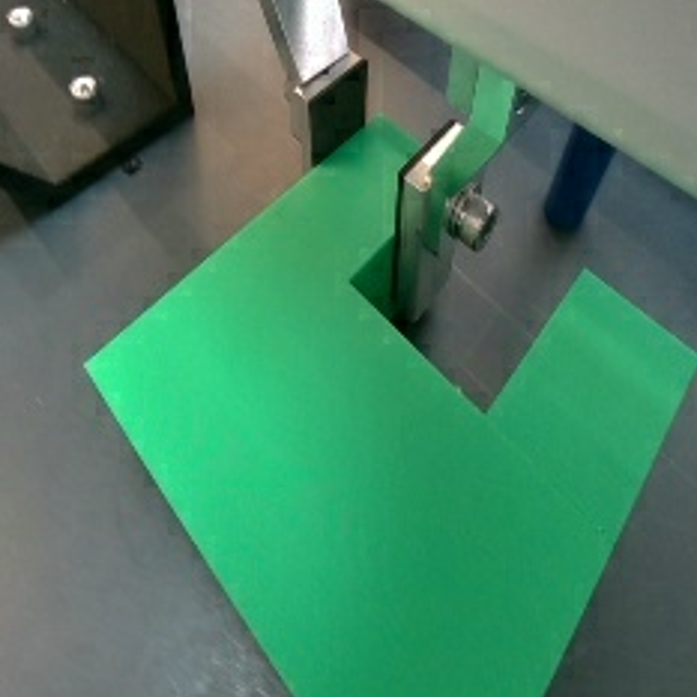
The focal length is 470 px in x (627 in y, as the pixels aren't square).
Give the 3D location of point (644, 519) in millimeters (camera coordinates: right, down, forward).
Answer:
(80, 35, 125)

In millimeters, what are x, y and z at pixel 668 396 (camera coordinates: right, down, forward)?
(71, 8, 102)

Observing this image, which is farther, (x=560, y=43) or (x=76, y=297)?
(x=76, y=297)

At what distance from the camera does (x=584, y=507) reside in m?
0.091

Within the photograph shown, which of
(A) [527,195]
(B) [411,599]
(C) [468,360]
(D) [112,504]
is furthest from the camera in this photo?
(A) [527,195]

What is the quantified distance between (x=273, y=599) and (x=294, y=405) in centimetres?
3.0

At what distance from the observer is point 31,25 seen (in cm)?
19.0

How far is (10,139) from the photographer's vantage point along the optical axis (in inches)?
6.31

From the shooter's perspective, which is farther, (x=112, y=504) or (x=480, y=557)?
(x=112, y=504)

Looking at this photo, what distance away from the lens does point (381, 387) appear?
10.2 cm

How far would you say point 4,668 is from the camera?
10.4 centimetres

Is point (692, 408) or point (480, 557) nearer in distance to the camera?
point (480, 557)

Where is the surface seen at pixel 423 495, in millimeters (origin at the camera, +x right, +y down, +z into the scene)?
(15, 21, 91)

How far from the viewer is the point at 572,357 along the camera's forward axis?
10.6cm

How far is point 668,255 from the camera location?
0.545ft

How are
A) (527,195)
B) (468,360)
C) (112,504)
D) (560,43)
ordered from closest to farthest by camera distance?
(560,43)
(112,504)
(468,360)
(527,195)

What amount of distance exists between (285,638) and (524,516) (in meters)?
0.048

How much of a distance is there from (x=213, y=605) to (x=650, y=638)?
10.6cm

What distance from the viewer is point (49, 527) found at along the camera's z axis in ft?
0.384

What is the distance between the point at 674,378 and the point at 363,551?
77 mm

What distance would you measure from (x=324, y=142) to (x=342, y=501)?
8.1 cm

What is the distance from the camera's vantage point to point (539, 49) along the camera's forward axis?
63mm

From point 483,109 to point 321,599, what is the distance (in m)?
0.083
